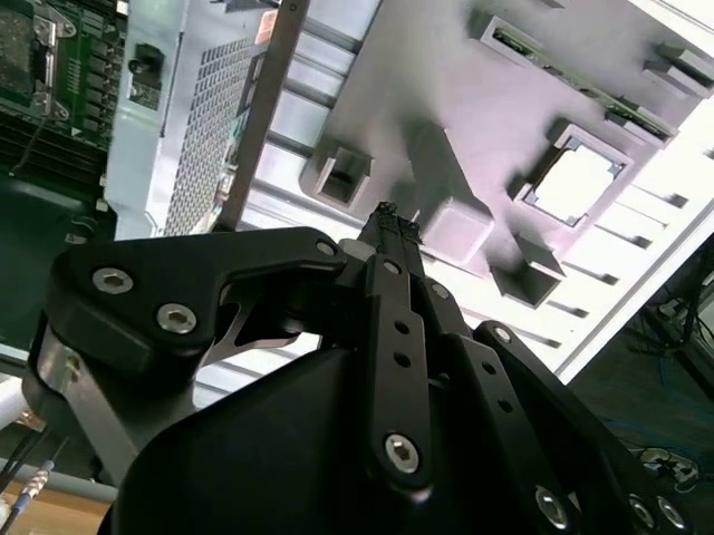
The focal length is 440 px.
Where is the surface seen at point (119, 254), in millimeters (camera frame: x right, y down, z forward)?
(-42, -2, 79)

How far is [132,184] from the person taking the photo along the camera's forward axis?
0.163 meters

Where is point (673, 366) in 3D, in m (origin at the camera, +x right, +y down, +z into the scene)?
(1.109, 0.352, 1.526)

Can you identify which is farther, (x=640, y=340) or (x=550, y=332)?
(x=640, y=340)

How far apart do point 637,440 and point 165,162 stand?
6.922ft

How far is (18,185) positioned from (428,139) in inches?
11.83

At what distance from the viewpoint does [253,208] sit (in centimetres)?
35.4

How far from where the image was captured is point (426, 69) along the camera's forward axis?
0.954 feet

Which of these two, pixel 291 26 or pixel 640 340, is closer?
pixel 291 26

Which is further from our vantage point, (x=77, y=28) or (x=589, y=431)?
(x=77, y=28)

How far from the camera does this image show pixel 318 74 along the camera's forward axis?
30.0 cm

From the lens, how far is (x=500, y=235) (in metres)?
0.353

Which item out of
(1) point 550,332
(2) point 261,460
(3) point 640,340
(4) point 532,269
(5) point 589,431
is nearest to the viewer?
(2) point 261,460

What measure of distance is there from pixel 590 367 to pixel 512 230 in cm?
142.9

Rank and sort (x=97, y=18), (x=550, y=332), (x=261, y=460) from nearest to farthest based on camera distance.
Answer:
(x=261, y=460) < (x=97, y=18) < (x=550, y=332)

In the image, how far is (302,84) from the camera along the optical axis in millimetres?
303

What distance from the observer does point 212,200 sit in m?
0.285

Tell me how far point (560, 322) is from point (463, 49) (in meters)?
0.256

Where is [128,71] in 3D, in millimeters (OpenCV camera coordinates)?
(-74, -63, 144)

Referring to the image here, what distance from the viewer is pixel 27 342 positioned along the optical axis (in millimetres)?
215

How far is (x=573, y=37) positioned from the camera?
276 millimetres

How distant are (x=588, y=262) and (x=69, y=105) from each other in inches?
16.11

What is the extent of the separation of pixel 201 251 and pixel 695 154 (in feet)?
1.210
